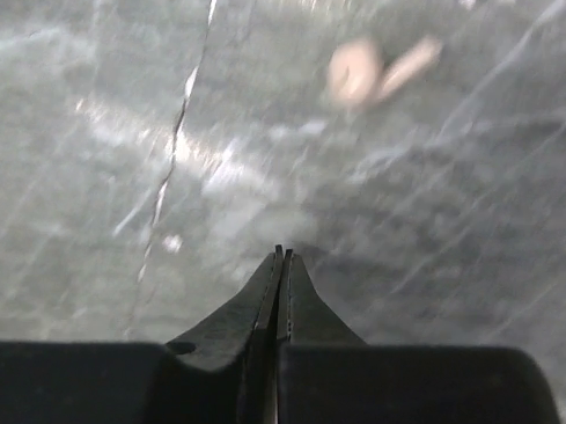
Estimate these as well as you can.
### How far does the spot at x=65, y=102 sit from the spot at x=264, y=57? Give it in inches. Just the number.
2.8

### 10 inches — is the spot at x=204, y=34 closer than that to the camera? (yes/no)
yes

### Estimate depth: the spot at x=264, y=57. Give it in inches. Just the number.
5.4

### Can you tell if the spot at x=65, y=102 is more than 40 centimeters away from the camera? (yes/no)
no

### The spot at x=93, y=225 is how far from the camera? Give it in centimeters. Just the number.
16.9

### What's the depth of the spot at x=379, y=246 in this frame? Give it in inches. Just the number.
5.9

